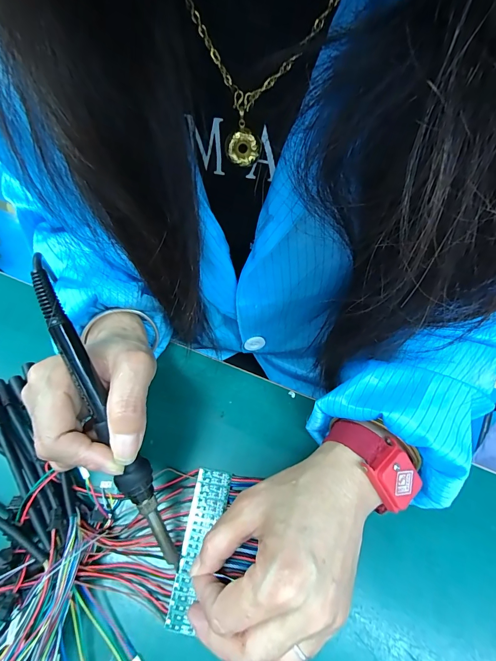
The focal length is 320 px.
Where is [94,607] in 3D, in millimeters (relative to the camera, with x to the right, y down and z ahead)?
(-99, 179, 210)

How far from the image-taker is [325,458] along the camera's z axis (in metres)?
0.211

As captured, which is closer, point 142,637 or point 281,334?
point 142,637

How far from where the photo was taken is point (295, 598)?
0.160 m

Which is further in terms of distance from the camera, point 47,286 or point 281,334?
point 281,334

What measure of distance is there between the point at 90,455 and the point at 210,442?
10.5cm

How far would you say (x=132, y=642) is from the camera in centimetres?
20.6

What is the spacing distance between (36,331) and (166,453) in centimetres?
20.4

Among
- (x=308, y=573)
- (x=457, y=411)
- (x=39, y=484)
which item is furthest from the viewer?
(x=39, y=484)

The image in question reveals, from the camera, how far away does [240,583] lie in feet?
0.564

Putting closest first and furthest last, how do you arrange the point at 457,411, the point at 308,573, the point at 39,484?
the point at 308,573 → the point at 457,411 → the point at 39,484

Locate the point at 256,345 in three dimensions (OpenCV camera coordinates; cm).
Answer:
(0.8, 1.4, 30.2)

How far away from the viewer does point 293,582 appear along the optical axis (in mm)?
162

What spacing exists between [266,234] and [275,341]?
5.72 inches

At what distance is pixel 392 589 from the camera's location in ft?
0.707

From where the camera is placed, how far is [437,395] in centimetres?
20.3

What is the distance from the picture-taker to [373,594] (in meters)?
0.215

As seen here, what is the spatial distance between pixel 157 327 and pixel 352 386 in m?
0.171

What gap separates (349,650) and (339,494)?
0.333 ft

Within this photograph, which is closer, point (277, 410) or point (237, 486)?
point (237, 486)

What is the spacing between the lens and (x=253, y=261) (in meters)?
0.186

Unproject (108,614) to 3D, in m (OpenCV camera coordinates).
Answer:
(-0.090, 0.185, 0.211)

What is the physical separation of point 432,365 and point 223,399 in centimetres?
16.5
